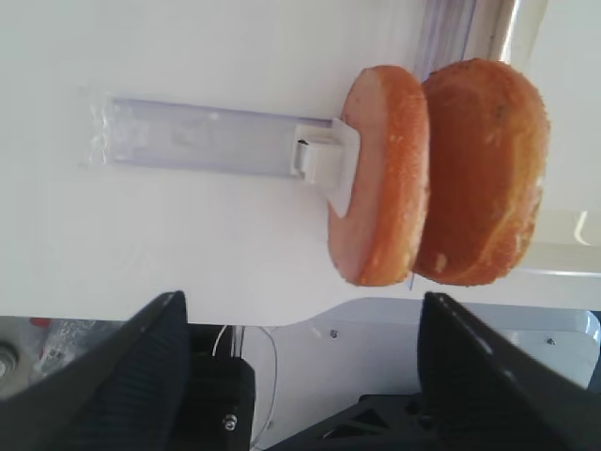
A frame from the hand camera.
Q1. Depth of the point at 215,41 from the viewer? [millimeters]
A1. It's 225 mm away.

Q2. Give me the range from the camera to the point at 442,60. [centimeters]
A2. Estimated at 24.0 cm.

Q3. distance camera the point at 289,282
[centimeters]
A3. The camera is 27.2 cm from the point at 289,282.

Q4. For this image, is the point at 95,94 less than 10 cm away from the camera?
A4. No.

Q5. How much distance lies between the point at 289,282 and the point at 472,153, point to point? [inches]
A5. It comes to 5.3 in.

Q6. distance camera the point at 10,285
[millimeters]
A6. I'd estimate 253 mm.

